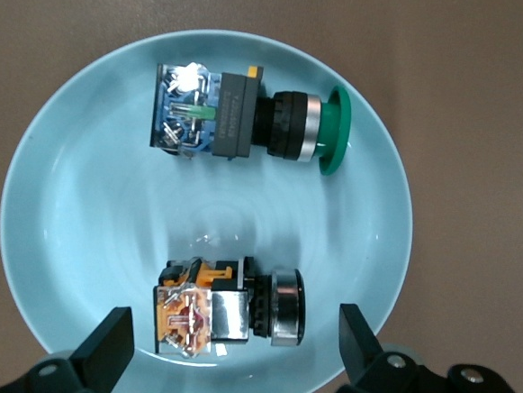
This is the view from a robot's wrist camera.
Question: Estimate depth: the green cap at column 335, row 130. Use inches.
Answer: 5.6 inches

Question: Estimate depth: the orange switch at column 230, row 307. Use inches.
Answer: 6.0 inches

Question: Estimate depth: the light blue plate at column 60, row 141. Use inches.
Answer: 6.1 inches

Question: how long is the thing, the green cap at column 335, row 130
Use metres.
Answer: 0.037 metres

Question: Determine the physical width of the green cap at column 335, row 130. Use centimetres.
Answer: 1.2 centimetres

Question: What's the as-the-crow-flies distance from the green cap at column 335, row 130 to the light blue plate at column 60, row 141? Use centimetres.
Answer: 12.1 centimetres

